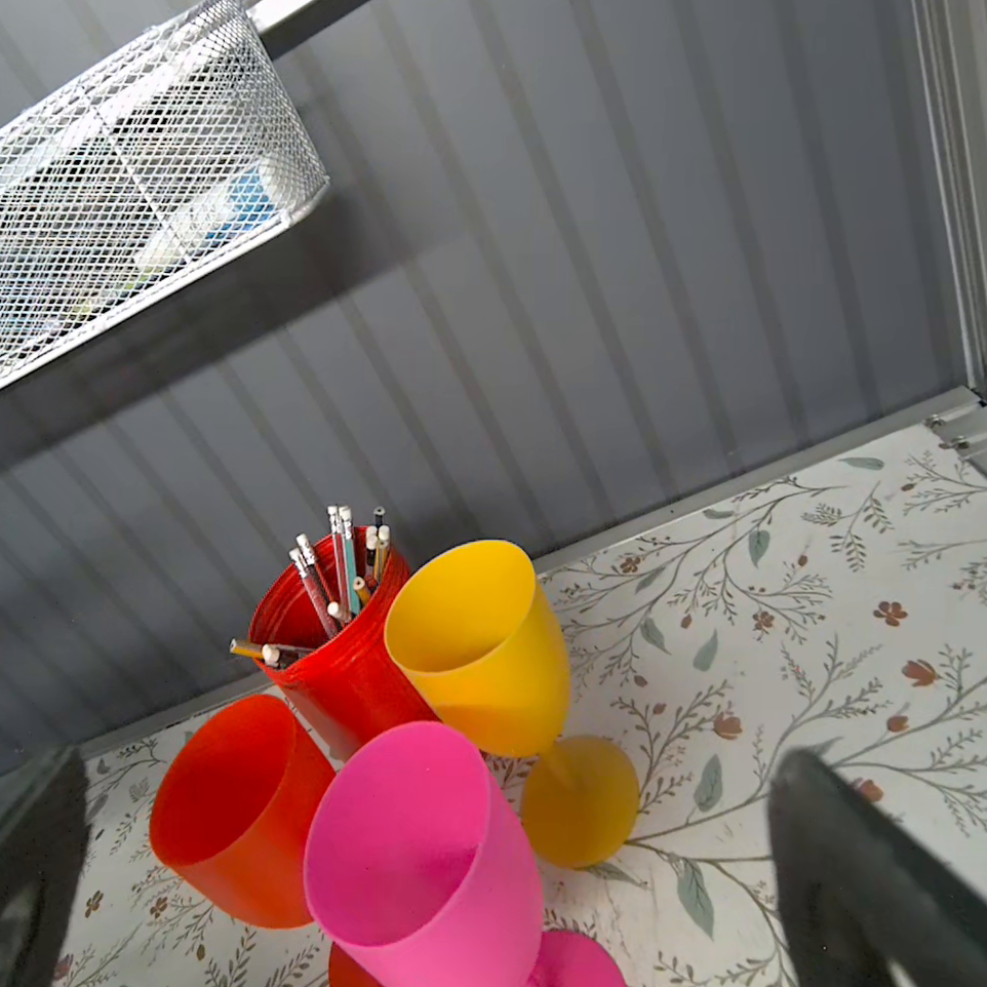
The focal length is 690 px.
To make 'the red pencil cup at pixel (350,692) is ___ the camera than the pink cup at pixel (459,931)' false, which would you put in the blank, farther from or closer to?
closer to

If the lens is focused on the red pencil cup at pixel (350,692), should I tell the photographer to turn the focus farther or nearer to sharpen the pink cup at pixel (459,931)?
nearer

